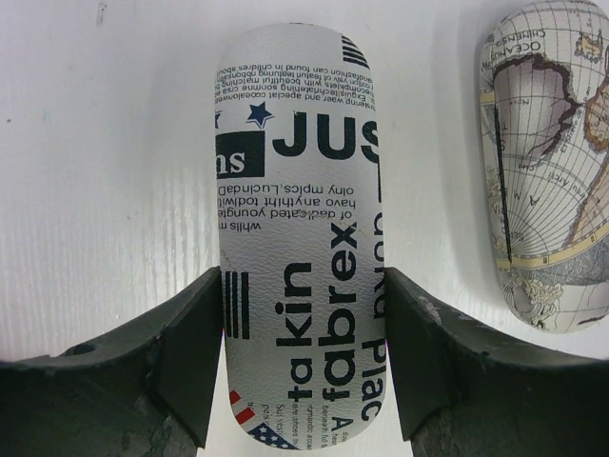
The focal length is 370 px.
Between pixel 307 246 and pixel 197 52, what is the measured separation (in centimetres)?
11.3

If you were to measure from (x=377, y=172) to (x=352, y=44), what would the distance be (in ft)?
0.156

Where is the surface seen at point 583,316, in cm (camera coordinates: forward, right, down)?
(17.8, 13.3, 4.3)

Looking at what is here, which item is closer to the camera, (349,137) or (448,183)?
(349,137)

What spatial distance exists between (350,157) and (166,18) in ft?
0.375

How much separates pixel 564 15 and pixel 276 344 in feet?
0.587

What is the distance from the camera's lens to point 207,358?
114 millimetres

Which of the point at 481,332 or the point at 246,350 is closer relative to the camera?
the point at 481,332

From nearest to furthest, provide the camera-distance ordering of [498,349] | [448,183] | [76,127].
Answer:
[498,349]
[76,127]
[448,183]

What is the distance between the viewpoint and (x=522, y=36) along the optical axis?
0.516 feet

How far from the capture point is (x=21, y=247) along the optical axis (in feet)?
0.569

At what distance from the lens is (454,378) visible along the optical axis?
2.95 inches

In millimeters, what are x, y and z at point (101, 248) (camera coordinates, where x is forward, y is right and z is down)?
(178, -101, 10)

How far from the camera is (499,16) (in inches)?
7.30

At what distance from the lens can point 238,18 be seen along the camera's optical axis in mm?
172

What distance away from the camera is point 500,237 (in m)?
0.185

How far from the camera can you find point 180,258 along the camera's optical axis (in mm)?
183
